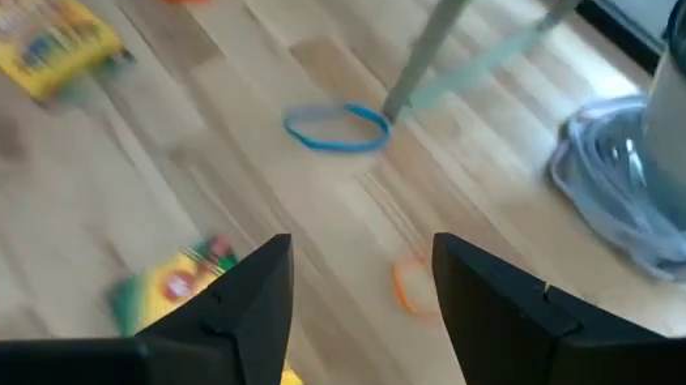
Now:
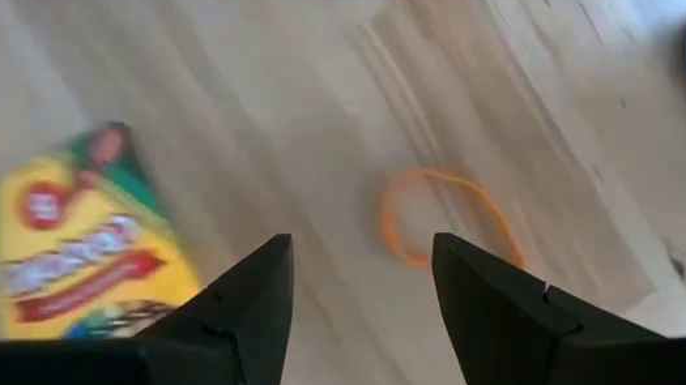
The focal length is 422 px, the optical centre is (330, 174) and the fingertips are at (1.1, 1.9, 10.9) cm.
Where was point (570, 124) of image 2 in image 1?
[498, 221]
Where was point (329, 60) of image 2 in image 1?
[347, 192]
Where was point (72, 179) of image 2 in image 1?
[196, 269]
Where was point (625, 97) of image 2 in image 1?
[526, 203]
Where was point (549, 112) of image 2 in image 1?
[484, 215]
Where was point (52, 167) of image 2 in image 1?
[185, 261]
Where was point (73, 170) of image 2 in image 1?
[197, 263]
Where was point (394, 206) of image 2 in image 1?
[402, 278]
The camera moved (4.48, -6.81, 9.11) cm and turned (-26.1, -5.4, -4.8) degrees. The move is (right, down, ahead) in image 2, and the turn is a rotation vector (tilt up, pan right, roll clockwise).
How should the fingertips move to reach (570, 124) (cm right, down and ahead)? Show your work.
Same point in image 1: (498, 221)
Lens distortion: small
Corrected for the turn = (498, 221) rotated by (26.1, 5.4, 4.8) degrees = (560, 38)
Parallax in y = 38 - 124 = -86 px
Pixels from centre = 38 - 174 = -136 px
Depth = (focal length * move down - pixels from centre * move ahead) / parallax = (422 * (-6.81) - (-136) * 9.11) / (-86) = (-2873.82 - (-1238.96)) / (-86) = -1634.86 / (-86) = 19.0 cm
Right of the camera = (x - centre x) * depth / focal length = (570 - 330) * 19.0 / 422 = 10.8 cm
Down from the camera = (y - centre y) * depth / focal length = (124 - 174) * 19.0 / 422 = -2.3 cm
From the fingertips = (right, down, depth) - fingertips = (10.8, -2.3, 19.0) - (1.1, 1.9, 10.9) = (9.7, -4.2, 8.1) cm
If I closed now, would that point be between the fingertips? no
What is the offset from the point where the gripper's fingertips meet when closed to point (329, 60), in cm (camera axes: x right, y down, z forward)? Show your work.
Same point in image 1: (347, 192)
Lens distortion: small
Corrected for the turn = (347, 192) rotated by (26.1, 5.4, 4.8) degrees = (398, -8)
Parallax in x = 398 - 329 = 69 px
Pixels from centre = 398 - 330 = 68 px
Depth = (focal length * move right - pixels from centre * move ahead) / parallax = (422 * 4.48 - 68 * 9.11) / 69 = (1890.56 - 619.48) / 69 = 1271.08 / 69 = 18.4 cm
Right of the camera = (x - centre x) * depth / focal length = (329 - 330) * 18.4 / 422 = 0.0 cm
Down from the camera = (y - centre y) * depth / focal length = (60 - 174) * 18.4 / 422 = -5.0 cm
From the fingertips = (right, down, depth) - fingertips = (0.0, -5.0, 18.4) - (1.1, 1.9, 10.9) = (-1.1, -6.9, 7.5) cm
If I closed now, would that point be between the fingertips? no
